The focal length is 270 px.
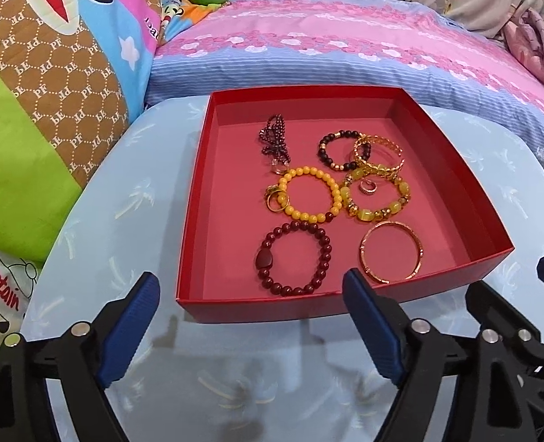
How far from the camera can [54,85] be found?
0.651 feet

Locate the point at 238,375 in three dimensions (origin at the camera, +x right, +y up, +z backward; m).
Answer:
(-0.020, -0.103, -0.157)

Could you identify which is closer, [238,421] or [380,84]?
[238,421]

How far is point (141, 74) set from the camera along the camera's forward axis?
356mm

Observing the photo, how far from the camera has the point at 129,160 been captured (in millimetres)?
283

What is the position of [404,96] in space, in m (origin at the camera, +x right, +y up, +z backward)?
(0.168, 0.149, -0.279)

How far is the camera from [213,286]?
7.63 inches

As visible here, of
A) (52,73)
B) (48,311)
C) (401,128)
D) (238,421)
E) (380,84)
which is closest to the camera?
(238,421)

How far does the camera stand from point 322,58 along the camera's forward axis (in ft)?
1.195

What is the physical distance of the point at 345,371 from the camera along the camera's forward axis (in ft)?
0.513

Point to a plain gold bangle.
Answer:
(390, 251)

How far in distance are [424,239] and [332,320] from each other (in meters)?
0.110

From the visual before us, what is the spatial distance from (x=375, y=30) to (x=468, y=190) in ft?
1.749

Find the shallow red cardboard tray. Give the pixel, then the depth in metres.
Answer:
(249, 310), 0.151 metres

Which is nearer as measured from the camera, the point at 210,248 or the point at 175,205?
the point at 210,248

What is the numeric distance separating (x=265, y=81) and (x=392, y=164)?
0.247 m

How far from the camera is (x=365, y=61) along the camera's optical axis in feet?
1.202

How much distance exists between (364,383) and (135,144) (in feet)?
1.138

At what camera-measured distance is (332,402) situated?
0.144m
